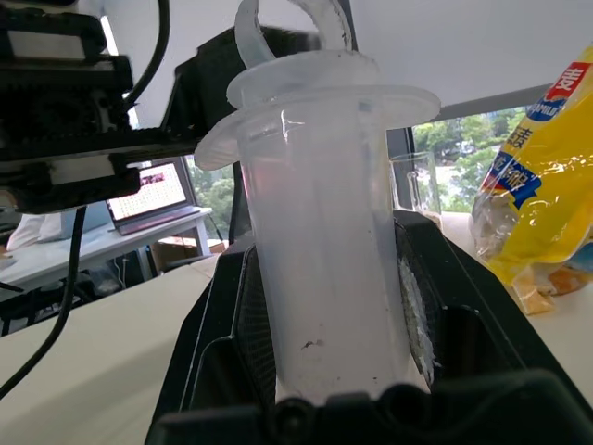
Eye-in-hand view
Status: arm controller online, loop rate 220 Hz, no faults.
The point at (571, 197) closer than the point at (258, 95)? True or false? False
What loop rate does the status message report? 220 Hz
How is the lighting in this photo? Bright daylight from the windows
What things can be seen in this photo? Plastic syringe-like tube, black gripper, yellow bag, clear glass, laptop, tables, cables, windows, trees
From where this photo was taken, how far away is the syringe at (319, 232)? 0.075 m
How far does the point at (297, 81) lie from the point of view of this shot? 0.077 m
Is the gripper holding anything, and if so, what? The gripper is holding a translucent white plastic tube with a wide flange and a ring on top, like a large syringe.
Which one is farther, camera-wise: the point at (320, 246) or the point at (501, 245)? The point at (501, 245)
